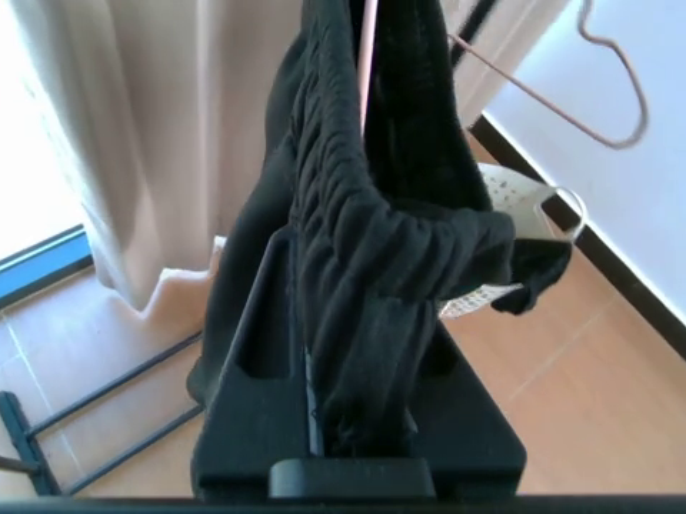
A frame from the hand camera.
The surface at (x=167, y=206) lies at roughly 0.926 meters from the camera.
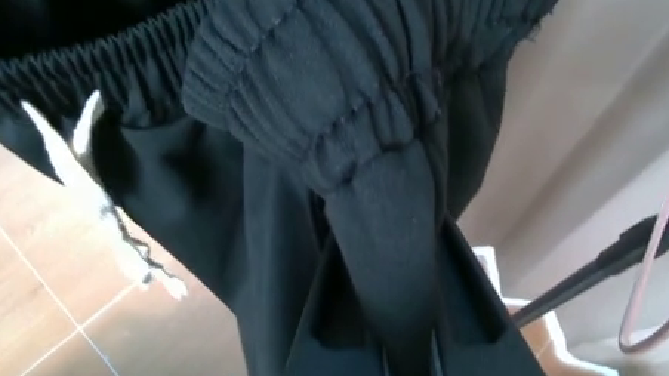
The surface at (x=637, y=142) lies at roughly 0.615 meters from the camera.
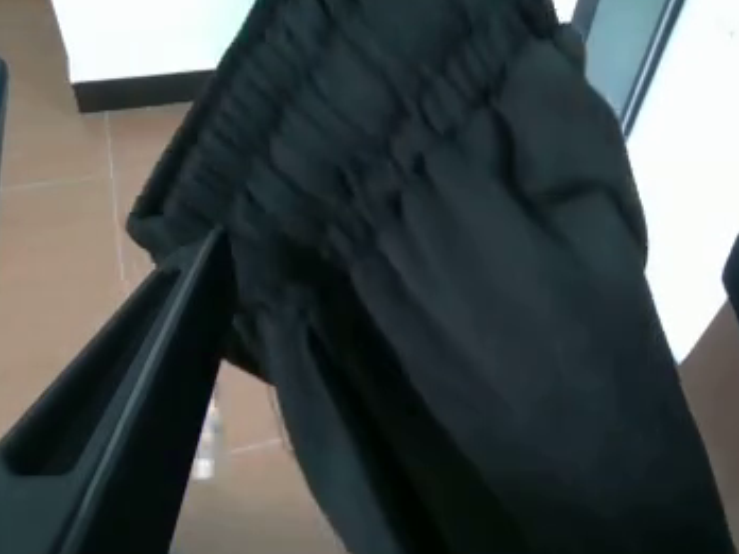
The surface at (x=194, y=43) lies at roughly 1.840 meters from the camera.
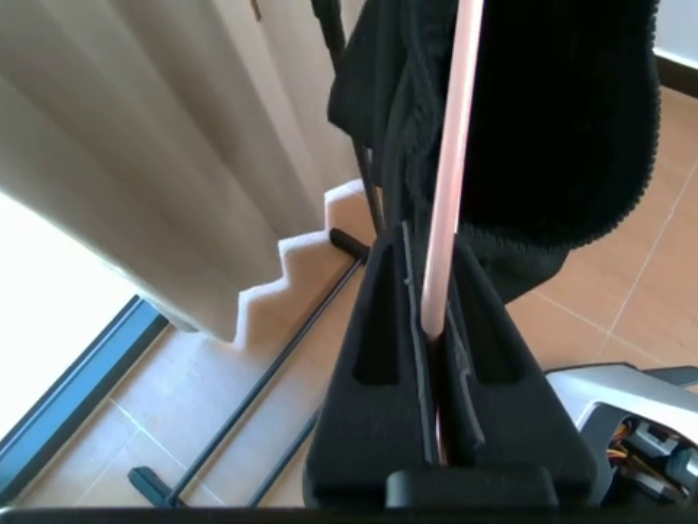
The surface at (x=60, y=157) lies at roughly 0.682 meters from the camera.
